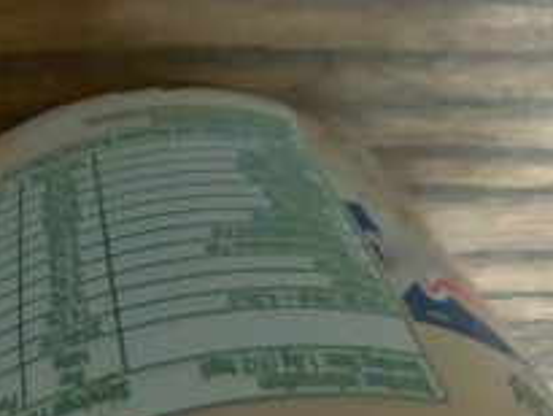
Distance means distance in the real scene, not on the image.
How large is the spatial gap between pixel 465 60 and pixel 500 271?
0.109 feet

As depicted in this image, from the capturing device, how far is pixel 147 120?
0.090 meters

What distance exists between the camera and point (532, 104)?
11.1 centimetres

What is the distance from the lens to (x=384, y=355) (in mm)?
67

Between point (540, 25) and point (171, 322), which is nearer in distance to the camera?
point (171, 322)

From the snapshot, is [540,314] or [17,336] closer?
[17,336]

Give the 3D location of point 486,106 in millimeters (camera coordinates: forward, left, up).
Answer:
(109, -25, 12)

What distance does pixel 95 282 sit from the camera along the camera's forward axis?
2.75 inches

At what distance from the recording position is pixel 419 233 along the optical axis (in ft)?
0.293

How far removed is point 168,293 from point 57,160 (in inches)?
0.95

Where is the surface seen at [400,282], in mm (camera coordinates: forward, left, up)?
(76, -11, -6)

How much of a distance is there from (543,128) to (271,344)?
2.46 inches

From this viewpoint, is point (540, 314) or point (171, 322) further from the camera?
point (540, 314)

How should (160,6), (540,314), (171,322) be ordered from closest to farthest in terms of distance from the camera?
(171,322) → (160,6) → (540,314)

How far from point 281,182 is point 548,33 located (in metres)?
0.043

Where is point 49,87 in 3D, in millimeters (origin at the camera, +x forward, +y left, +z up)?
(92, 24, 13)

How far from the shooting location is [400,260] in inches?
3.16

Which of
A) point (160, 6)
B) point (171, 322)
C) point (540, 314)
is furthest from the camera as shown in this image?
point (540, 314)

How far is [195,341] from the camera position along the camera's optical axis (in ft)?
0.210

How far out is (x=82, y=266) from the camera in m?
0.072

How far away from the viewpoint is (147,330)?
0.065m

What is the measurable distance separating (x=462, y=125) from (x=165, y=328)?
0.057 m
